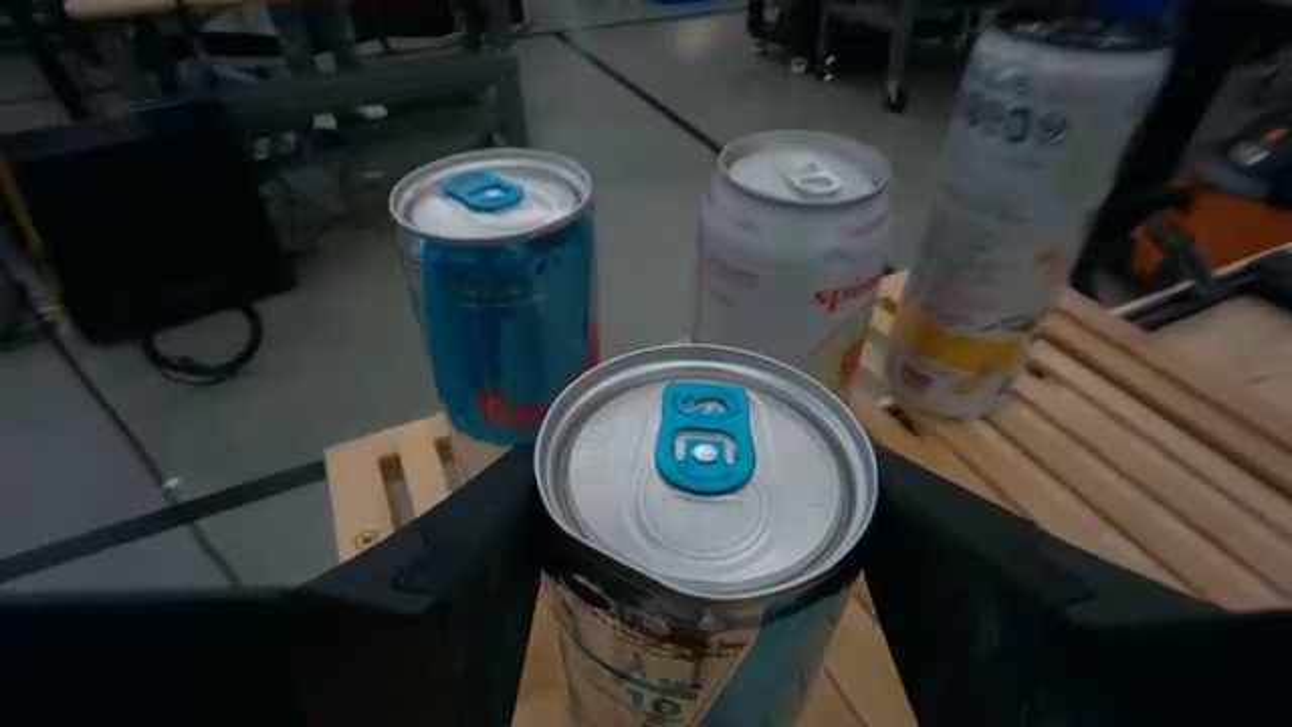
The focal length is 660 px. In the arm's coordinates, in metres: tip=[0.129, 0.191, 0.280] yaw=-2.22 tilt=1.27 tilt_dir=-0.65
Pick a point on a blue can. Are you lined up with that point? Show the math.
Blue can: pixel (697, 546)
Going straight down, the gripper lands at: (710, 483)
Error right in the image ~ -0.004 m
Error up in the image ~ -0.023 m
Image right, in the arm's axes = (cos(yaw), sin(yaw)) = (cos(-2.22), sin(-2.22)) = (-0.605, -0.797)
Image up, in the arm's axes = (-sin(yaw), cos(yaw)) = (0.797, -0.605)
Move = error right * image right + error up * image up = -0.004 * (-0.605, -0.797) + (-0.023) * (0.797, -0.605) = (-0.016, 0.017) m
Target = tip + move = (0.129, 0.191) + (-0.016, 0.017) = (0.113, 0.208) m
Length of the move = sqrt((-0.016)**2 + 0.017**2) = 0.023 m
Lined up (within 0.02 m)? 0.023 >= 0.02, so no
